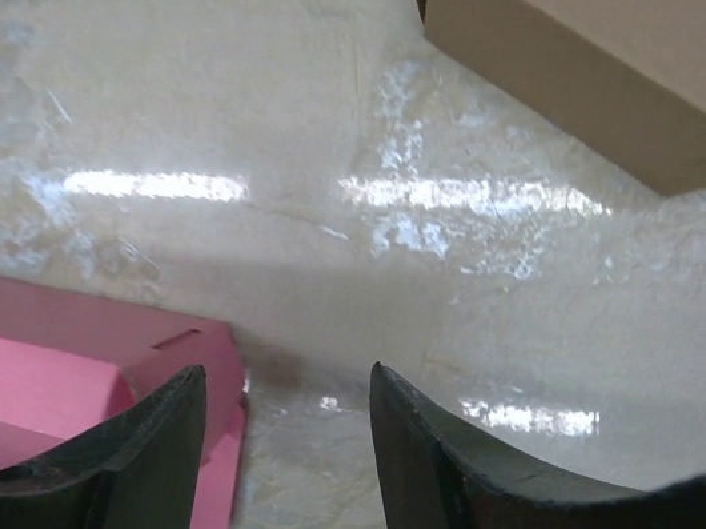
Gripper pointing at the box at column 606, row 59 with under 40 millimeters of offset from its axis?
no
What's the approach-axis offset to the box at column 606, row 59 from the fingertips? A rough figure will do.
about 6 centimeters
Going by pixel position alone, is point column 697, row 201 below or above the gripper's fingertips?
above
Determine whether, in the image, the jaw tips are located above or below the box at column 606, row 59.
below
